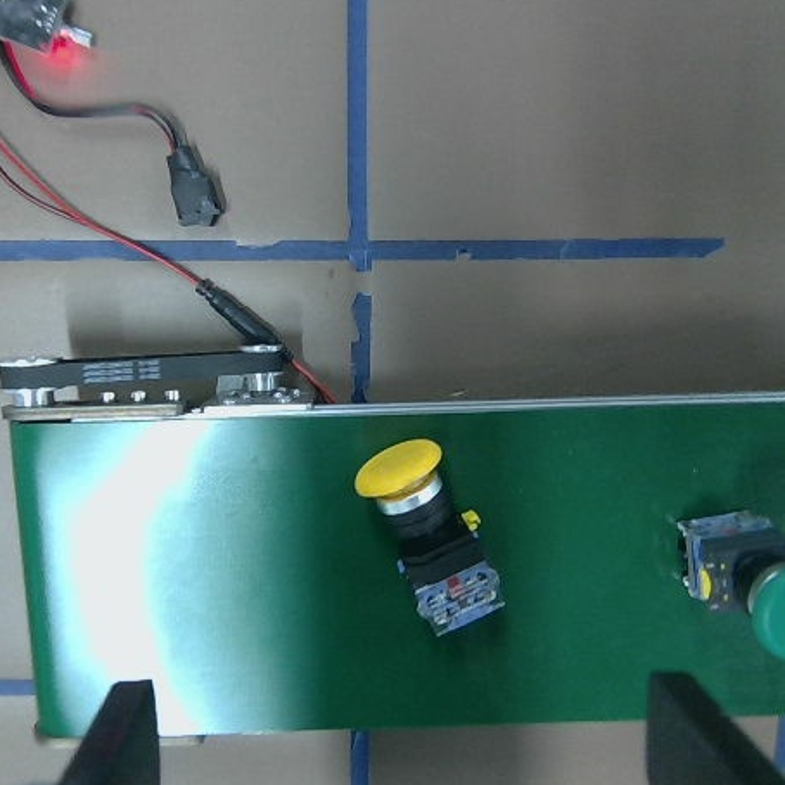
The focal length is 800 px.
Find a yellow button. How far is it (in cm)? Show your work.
Position in the image: (400, 467)
Endpoints: (356, 491), (440, 449)
Apparent span = √((440 − 356)² + (491 − 449)²) = 94 px
Real span ≈ 4.1 cm
Depth = focal length × real span ÷ apparent span = 800 × 4.1 ÷ 94 = 34.9 cm
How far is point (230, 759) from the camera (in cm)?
45.2
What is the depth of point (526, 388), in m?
0.42
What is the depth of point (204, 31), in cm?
39.2
